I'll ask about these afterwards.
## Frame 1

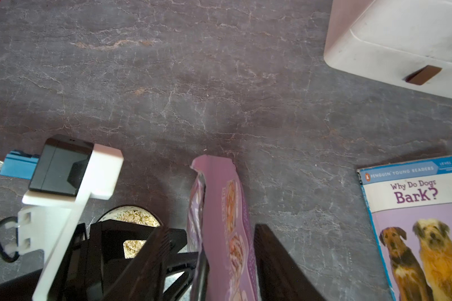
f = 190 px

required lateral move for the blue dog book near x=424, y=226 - Right.
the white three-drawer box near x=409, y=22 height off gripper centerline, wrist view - Up 94 millimetres.
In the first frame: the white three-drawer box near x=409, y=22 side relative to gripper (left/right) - Right.
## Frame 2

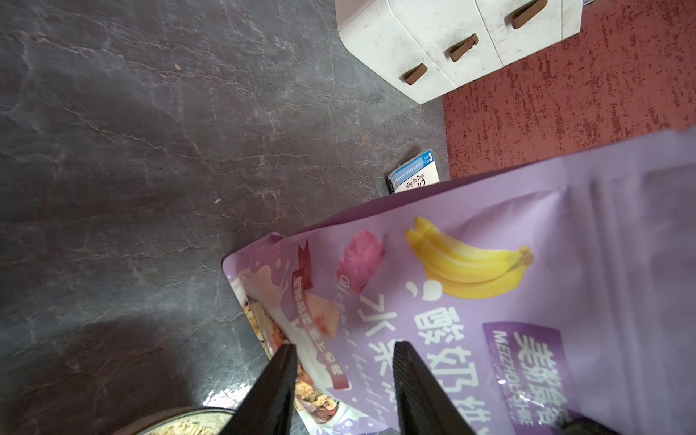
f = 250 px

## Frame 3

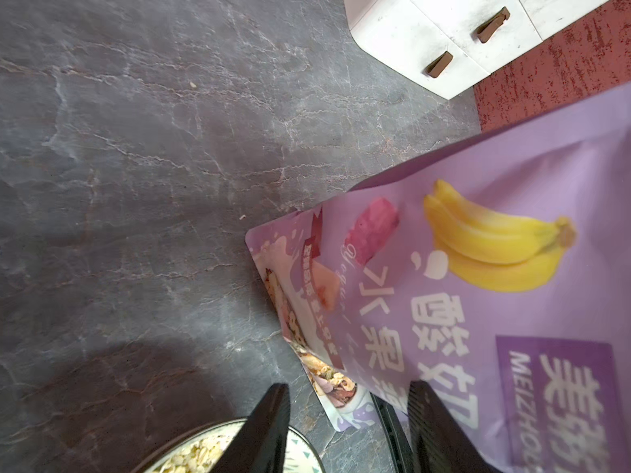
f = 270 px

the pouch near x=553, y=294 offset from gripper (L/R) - Right 50 millimetres.
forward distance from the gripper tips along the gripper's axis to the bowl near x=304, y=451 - 20 millimetres.
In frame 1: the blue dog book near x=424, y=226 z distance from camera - 288 millimetres.
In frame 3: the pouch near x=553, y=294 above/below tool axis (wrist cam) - Up 47 millimetres.
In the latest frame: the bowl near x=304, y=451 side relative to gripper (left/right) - Left.
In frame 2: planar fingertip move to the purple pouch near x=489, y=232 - Right 50 millimetres, up 45 millimetres.
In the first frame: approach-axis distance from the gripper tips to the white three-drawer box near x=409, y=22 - 212 millimetres.
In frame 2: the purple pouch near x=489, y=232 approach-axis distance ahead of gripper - 11 millimetres.
